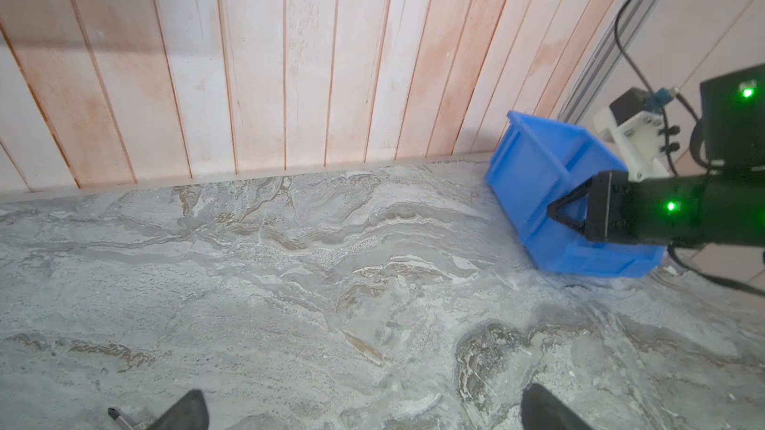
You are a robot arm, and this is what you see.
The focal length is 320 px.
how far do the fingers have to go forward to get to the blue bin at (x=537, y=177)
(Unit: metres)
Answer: around 0.36 metres
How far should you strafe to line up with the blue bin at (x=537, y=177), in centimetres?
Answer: right by 24 centimetres
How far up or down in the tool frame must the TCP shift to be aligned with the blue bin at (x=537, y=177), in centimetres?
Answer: down by 6 centimetres
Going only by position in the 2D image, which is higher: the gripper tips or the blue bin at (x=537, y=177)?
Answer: the blue bin at (x=537, y=177)
